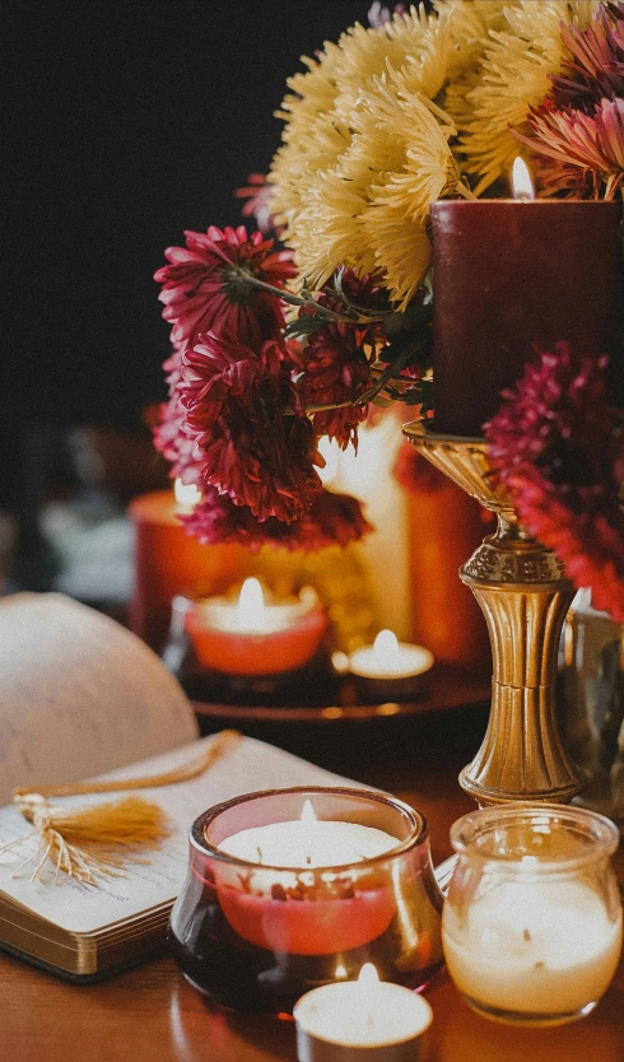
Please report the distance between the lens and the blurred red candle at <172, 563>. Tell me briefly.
It's 937 millimetres away.
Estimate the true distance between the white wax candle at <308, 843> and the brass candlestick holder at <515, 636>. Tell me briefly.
Looks like 99 millimetres.
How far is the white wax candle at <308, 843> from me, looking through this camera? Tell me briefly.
About 616 millimetres.
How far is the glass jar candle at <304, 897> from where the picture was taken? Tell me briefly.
It's 575 millimetres away.
